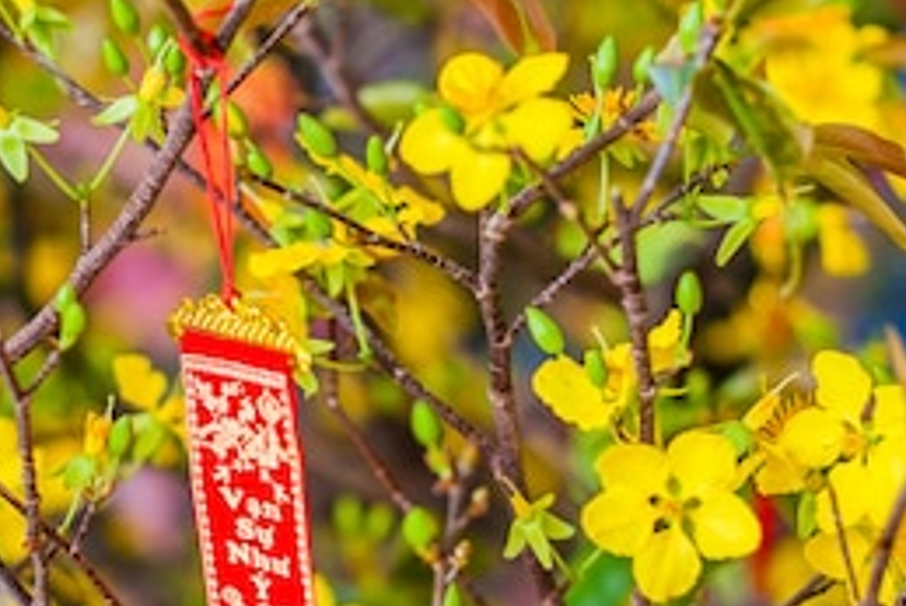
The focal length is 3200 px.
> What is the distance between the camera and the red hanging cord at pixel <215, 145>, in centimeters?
67.4 cm or so.
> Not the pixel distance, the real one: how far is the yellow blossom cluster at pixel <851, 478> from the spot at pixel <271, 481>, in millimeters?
I'd say 117 mm.
